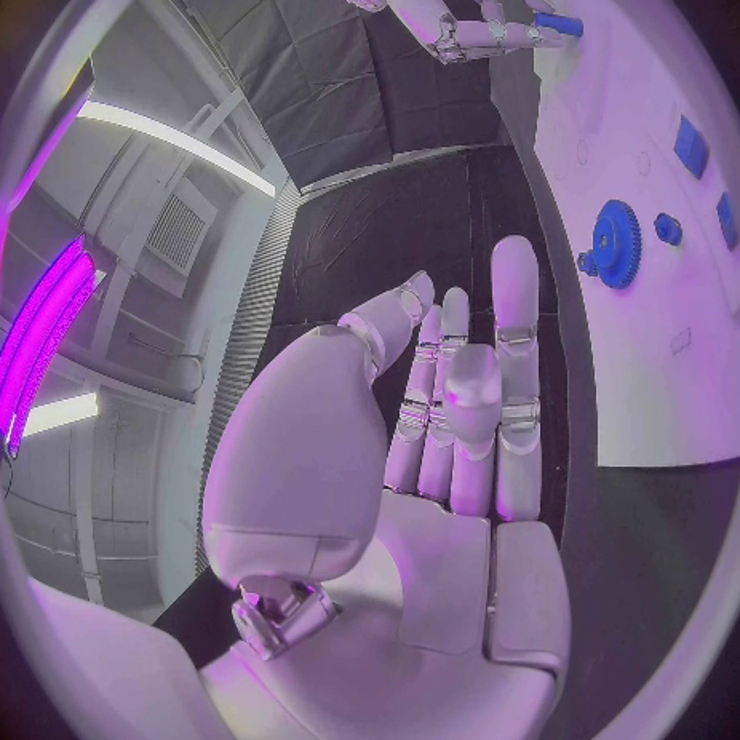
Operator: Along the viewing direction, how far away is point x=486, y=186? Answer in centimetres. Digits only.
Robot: 78.8
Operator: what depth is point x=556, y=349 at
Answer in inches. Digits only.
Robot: 23.1
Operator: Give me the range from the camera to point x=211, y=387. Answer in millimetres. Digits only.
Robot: 1378
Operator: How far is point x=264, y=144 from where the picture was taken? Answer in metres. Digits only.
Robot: 1.891
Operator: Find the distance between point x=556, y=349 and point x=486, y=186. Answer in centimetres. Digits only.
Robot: 67.7
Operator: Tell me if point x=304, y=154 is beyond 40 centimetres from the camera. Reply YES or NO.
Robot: YES.
